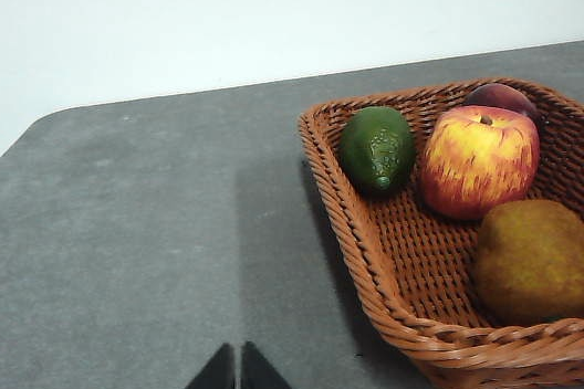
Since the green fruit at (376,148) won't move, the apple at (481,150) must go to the left in the image to meet it.
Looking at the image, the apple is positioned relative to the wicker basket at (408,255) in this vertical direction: up.
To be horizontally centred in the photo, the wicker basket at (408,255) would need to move left.
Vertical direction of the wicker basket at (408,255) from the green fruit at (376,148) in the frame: down
